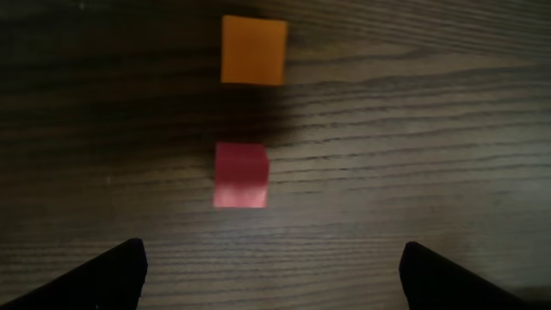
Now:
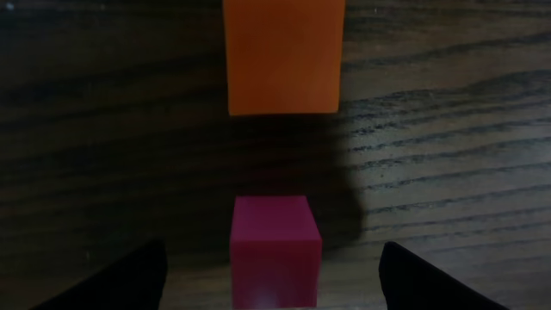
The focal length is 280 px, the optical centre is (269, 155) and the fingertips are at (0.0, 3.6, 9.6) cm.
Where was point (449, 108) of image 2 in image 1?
[352, 94]
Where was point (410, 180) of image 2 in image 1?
[329, 139]
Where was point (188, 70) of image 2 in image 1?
[192, 56]
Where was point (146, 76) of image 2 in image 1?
[165, 58]
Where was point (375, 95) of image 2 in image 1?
[307, 82]
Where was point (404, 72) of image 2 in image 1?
[325, 69]
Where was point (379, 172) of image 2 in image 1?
[310, 132]
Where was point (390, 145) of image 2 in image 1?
[316, 115]
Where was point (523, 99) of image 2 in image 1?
[394, 92]
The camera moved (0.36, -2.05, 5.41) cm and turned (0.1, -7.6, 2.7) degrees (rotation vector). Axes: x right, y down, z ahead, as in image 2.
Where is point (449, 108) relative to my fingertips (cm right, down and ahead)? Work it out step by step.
Same point in image 1: (352, 94)
Lens distortion: small
With the camera's turn undone = (352, 94) rotated by (-0.1, 7.6, -2.7) degrees = (391, 87)
Parallax in x = 391 - 449 = -58 px
Pixels from centre = 391 - 269 = 122 px
Depth = (focal length * move right - pixels from centre * move ahead) / parallax = (280 * 0.36 - 122 * 5.41) / (-58) = (100.8 - 660.02) / (-58) = -559.22 / (-58) = 9.6 cm
Right of the camera = (x - centre x) * depth / focal length = (449 - 269) * 9.6 / 280 = 6.2 cm
Down from the camera = (y - centre y) * depth / focal length = (108 - 155) * 9.6 / 280 = -1.6 cm
Offset = (right, down, depth) - fingertips = (6.2, -1.6, 9.6) - (0.0, 3.6, 9.6) = (6.2, -5.2, 0.0) cm
Would the fingertips close on that exact spot? no
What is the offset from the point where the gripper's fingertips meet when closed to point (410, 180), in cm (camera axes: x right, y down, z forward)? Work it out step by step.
Same point in image 1: (329, 139)
Lens distortion: small
With the camera's turn undone = (329, 139) rotated by (-0.1, 7.6, -2.7) degrees = (368, 135)
Parallax in y = 135 - 180 = -45 px
Pixels from centre = 135 - 155 = -20 px
Depth = (focal length * move down - pixels from centre * move ahead) / parallax = (280 * (-2.05) - (-20) * 5.41) / (-45) = (-574 - (-108.2)) / (-45) = -465.8 / (-45) = 10.4 cm
Right of the camera = (x - centre x) * depth / focal length = (410 - 269) * 10.4 / 280 = 5.2 cm
Down from the camera = (y - centre y) * depth / focal length = (180 - 155) * 10.4 / 280 = 0.9 cm
Offset = (right, down, depth) - fingertips = (5.2, 0.9, 10.4) - (0.0, 3.6, 9.6) = (5.2, -2.7, 0.8) cm
Would the fingertips close on that exact spot? no
